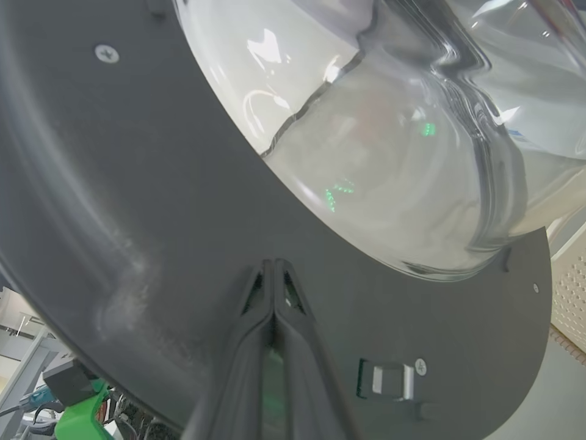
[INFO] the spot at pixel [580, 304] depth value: 48cm
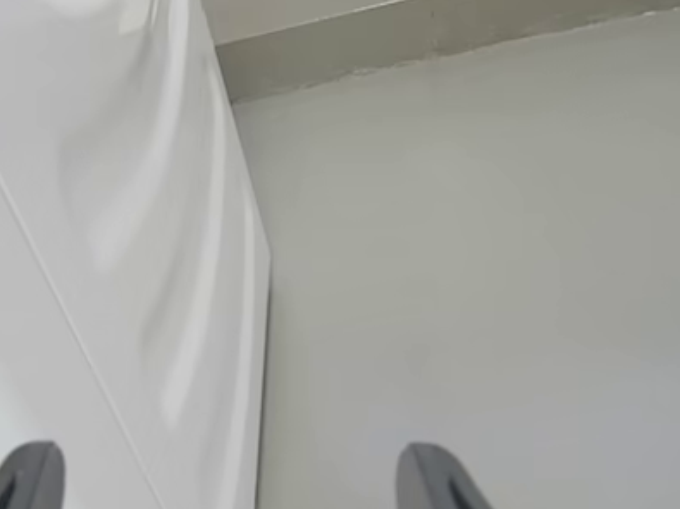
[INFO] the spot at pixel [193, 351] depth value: 45cm
